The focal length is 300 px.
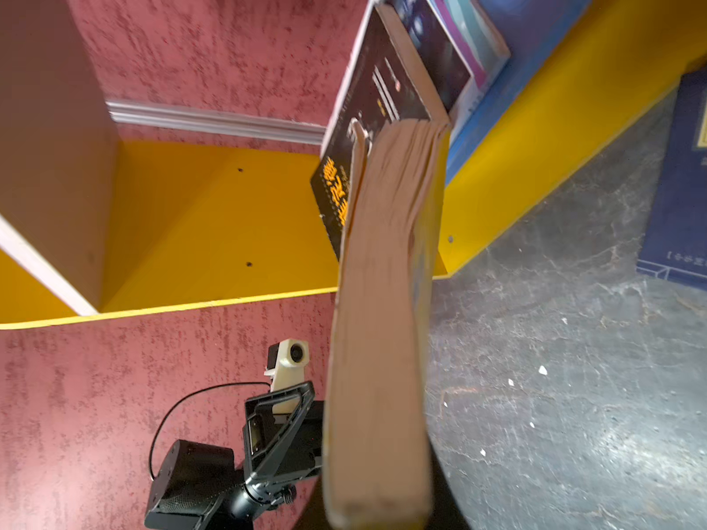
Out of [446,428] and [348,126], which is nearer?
[348,126]

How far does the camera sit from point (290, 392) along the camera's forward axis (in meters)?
0.289

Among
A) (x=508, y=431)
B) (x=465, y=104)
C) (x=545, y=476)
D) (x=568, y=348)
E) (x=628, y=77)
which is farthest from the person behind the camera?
(x=508, y=431)

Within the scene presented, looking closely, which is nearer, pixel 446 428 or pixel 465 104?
pixel 465 104

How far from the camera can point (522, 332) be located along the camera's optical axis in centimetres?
32.3

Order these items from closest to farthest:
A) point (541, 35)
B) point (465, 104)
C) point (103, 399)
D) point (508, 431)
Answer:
point (541, 35)
point (465, 104)
point (508, 431)
point (103, 399)

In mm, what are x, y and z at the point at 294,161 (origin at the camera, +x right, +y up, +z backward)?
(-81, 137, -424)

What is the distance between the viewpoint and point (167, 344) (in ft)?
2.178

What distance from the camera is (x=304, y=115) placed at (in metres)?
0.755

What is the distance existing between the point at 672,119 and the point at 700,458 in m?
0.224

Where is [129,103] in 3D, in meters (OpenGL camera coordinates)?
(-0.462, 0.317, -0.649)

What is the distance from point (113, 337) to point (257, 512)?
489 millimetres

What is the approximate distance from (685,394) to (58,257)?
0.457 m

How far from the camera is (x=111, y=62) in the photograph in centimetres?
54.1

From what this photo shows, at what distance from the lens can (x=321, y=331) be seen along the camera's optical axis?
792 millimetres

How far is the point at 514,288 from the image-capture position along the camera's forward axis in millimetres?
329

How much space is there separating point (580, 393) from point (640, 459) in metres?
0.056

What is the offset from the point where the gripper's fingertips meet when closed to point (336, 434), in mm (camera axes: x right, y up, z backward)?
(-9, 16, 34)

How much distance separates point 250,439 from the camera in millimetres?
280

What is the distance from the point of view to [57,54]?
233mm

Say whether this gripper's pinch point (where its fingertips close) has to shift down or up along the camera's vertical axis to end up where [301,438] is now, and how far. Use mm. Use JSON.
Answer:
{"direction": "down", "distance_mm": 119}

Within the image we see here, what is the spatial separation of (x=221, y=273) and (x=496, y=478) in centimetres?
40.5

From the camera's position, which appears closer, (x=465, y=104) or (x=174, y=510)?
(x=465, y=104)

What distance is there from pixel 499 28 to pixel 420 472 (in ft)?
0.682

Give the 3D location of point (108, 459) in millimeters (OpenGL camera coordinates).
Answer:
(-468, -349, -617)

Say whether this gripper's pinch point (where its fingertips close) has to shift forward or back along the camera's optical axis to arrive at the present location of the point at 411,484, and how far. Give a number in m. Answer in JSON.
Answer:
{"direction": "back", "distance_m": 0.039}

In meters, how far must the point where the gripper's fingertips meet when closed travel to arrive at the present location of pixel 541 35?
0.186
